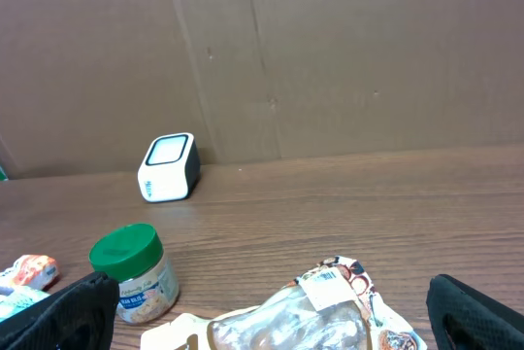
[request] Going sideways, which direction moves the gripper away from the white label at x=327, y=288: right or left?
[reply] Left.
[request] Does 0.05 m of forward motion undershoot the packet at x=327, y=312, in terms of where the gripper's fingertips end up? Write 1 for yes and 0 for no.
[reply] 1
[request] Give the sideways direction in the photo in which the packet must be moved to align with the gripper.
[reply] Left.
